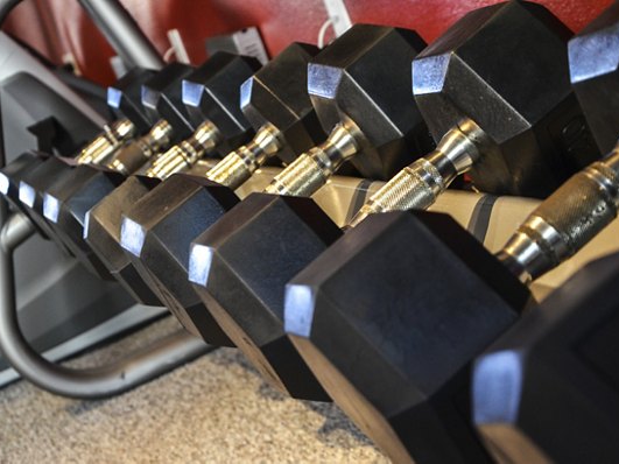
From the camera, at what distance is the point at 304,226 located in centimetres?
49

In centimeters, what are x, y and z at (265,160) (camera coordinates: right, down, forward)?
(-4, -7, 83)

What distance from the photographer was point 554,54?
0.52 metres

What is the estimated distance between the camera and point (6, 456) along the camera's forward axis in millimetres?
1012

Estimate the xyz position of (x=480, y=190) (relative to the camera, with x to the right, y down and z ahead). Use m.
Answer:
(0.12, -0.03, 0.63)

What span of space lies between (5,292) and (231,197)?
2.04 feet

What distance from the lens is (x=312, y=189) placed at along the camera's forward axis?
27.0 inches

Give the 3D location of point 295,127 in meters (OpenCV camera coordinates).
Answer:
(-0.01, -0.10, 0.80)

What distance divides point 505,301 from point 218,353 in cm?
78

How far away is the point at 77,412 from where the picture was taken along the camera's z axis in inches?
43.2

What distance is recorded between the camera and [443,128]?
1.91 ft

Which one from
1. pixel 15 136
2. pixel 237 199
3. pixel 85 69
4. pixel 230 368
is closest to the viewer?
pixel 237 199

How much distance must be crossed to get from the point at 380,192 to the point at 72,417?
663mm

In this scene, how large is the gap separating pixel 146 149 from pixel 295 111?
1.28 ft

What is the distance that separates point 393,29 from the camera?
26.7 inches

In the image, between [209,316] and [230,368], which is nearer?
[209,316]

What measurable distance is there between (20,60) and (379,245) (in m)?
1.15

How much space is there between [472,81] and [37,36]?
1.73 metres

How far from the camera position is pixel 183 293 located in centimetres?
66

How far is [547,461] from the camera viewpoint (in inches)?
12.0

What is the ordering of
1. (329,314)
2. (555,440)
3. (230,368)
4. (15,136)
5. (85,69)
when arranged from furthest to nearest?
1. (85,69)
2. (15,136)
3. (230,368)
4. (329,314)
5. (555,440)

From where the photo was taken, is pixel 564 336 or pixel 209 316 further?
pixel 209 316

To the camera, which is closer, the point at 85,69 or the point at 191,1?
the point at 191,1
